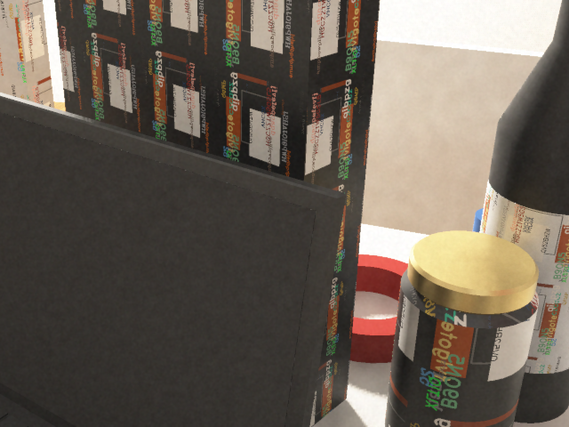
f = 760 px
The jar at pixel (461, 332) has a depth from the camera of 16 inches.
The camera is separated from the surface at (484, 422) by 17 inches.
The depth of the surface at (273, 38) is 15 inches.
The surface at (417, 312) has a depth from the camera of 16 inches.
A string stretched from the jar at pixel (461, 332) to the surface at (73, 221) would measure 9 inches.
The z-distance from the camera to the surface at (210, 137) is 17 inches.
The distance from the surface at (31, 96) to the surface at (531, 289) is 56 inches.
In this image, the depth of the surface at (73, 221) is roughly 16 inches.
